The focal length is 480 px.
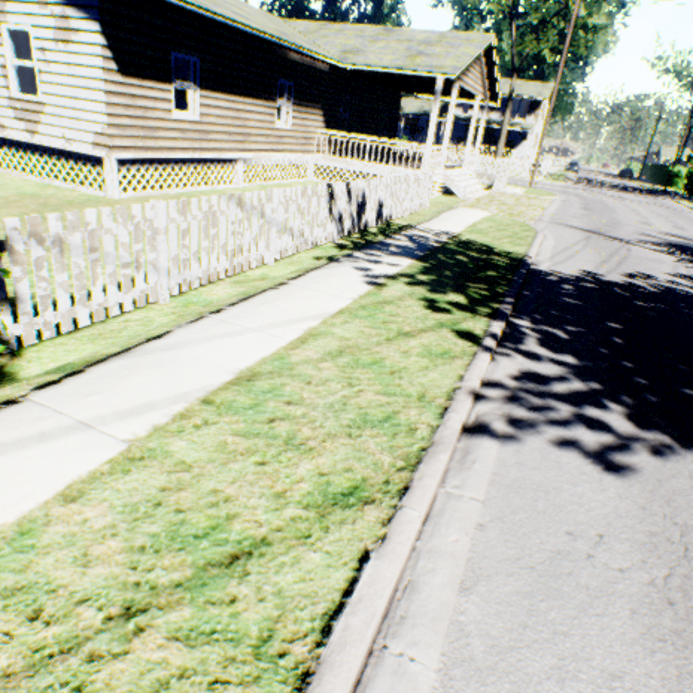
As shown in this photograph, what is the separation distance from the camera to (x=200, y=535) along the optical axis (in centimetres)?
292

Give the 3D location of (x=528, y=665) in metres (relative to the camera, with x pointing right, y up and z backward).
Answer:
(0.95, -1.65, -2.51)

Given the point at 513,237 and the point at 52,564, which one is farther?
the point at 513,237

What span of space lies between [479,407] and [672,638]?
2398mm

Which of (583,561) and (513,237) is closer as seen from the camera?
(583,561)

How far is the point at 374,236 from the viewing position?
11.6 m

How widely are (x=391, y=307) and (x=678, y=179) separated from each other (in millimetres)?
69692

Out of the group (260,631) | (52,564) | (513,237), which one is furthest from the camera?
(513,237)

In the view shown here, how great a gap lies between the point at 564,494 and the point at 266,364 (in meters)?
2.95

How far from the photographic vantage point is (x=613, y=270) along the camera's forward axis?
1127cm

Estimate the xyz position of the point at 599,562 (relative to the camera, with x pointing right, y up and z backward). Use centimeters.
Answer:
(169, -143, -315)

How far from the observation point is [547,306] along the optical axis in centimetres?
810

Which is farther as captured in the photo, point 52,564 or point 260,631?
point 52,564

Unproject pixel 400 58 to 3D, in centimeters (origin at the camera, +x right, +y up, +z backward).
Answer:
(206, 1096, -1758)

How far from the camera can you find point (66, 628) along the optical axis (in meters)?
2.37

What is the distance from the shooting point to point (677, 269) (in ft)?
40.5

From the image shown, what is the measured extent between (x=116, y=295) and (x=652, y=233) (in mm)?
19866

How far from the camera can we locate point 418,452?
3.84m

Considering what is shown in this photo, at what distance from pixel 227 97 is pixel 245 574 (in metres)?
14.9

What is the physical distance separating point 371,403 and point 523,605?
2.07m

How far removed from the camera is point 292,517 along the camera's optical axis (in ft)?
10.2

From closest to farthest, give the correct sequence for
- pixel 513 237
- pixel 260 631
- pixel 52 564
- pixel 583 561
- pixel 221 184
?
pixel 260 631 < pixel 52 564 < pixel 583 561 < pixel 513 237 < pixel 221 184

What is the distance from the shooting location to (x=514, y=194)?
25572 mm
